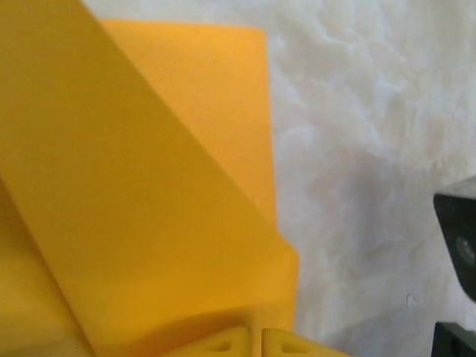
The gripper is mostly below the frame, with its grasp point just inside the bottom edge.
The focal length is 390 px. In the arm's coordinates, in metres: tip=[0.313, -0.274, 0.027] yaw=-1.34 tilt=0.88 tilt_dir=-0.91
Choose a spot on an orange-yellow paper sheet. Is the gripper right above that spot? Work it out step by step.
Orange-yellow paper sheet: at (129, 157)
Going straight down, the gripper lands at: (222, 331)
Gap right in the image ≈ -0.033 m
Gap up in the image ≈ 0.045 m
Image right, in the arm's axes = (cos(yaw), sin(yaw)) = (cos(-1.34), sin(-1.34)) = (0.229, -0.973)
Image up, in the arm's axes = (-sin(yaw), cos(yaw)) = (0.973, 0.229)
Move = gap right × image right + gap up × image up = -0.033 × (0.229, -0.973) + 0.045 × (0.973, 0.229) = (0.036, 0.042) m
Goal = tip + move = (0.313, -0.274) + (0.036, 0.042) = (0.349, -0.232) m
Length of the move = √(0.036² + 0.042²) = 0.055 m
Lined up (within 0.02 m)? 0.055 ≥ 0.02, so no
